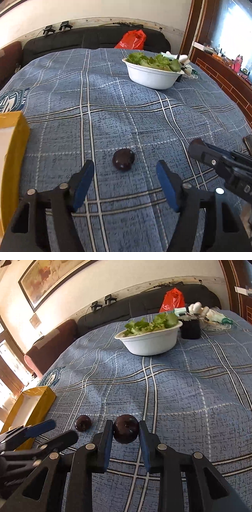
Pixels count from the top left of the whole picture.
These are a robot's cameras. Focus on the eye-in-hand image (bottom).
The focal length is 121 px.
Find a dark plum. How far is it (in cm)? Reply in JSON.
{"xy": [126, 429], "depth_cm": 10.7}
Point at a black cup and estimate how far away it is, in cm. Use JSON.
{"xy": [190, 328], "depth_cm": 22.4}
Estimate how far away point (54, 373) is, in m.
0.425
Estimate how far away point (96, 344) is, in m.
0.457
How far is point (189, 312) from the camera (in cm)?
21.9
